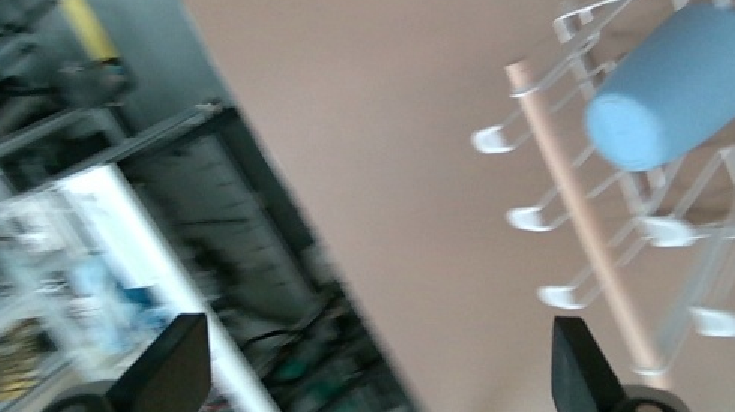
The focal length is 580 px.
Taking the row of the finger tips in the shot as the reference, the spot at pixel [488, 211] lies above it.
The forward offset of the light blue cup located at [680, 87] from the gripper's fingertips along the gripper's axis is 16.8 cm.
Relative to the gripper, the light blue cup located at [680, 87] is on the right.
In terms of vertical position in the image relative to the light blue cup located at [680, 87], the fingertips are further down.
